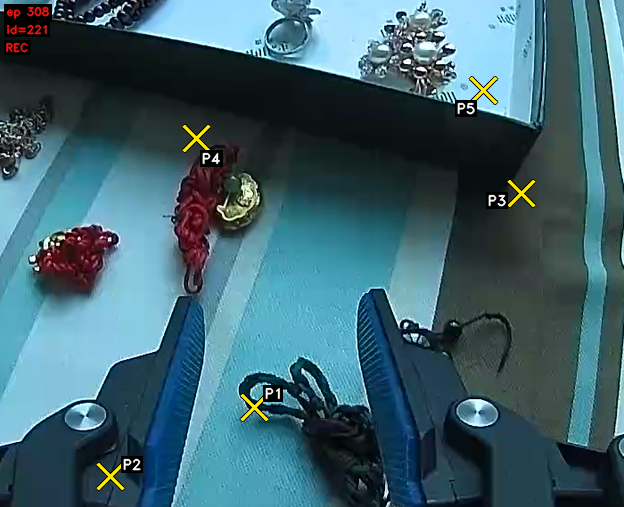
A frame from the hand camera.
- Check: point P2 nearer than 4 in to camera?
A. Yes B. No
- A. Yes
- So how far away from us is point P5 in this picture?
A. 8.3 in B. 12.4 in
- A. 8.3 in
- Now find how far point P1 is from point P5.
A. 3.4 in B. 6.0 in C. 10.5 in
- B. 6.0 in
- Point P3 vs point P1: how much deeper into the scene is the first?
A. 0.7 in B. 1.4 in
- B. 1.4 in
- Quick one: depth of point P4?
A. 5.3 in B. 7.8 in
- B. 7.8 in
